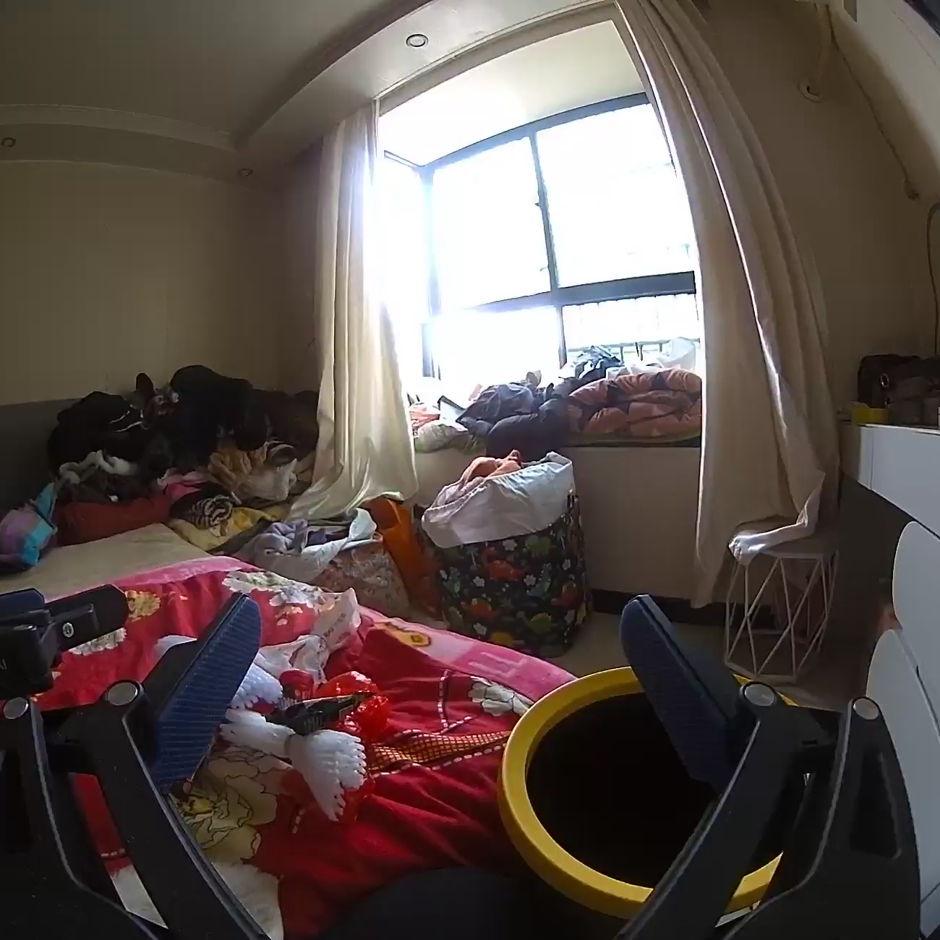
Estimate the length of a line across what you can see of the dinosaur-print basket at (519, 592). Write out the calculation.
Actual span ≈ 48.4 cm
Edges: (442, 594), (585, 571)
Span in the image = √((585 − 442)² + (594 − 571)²) = 145 px
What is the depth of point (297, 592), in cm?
66.9
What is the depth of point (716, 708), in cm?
6.9
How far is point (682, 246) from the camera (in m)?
1.777
